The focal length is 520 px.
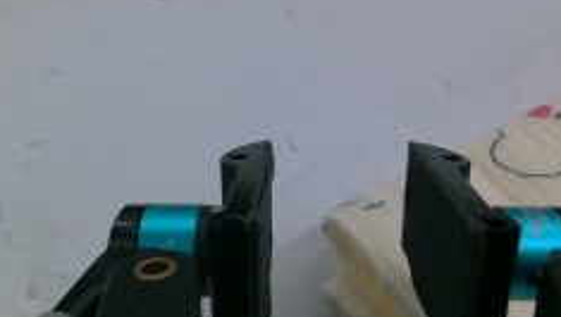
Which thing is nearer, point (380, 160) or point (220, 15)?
point (380, 160)

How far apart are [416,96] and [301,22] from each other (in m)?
0.06

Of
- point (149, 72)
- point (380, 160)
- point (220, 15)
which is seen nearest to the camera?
point (380, 160)

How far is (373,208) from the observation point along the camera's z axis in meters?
0.12

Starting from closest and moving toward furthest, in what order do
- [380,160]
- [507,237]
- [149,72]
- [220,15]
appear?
[507,237] < [380,160] < [149,72] < [220,15]

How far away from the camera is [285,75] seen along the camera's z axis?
196 millimetres

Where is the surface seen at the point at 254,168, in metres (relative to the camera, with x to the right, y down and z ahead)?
(-0.005, 0.002, 0.090)

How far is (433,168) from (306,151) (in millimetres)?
84

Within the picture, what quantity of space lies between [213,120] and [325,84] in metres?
0.04

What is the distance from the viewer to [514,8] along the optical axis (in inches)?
8.83

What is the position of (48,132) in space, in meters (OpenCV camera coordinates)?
(-0.079, -0.009, 0.177)

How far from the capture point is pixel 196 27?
0.700 feet

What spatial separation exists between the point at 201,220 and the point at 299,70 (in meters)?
0.13

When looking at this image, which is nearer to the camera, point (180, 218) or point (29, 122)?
point (180, 218)

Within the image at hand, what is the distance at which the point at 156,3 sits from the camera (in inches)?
8.78

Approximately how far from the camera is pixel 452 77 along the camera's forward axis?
0.20 meters

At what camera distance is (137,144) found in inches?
6.85

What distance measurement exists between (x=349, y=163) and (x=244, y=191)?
0.09m

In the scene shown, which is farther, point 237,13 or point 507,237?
point 237,13

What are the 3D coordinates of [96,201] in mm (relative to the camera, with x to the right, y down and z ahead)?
(-57, 13, 160)

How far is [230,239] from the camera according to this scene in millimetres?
74

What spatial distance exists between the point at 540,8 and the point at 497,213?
0.19m

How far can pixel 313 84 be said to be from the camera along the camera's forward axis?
0.19m
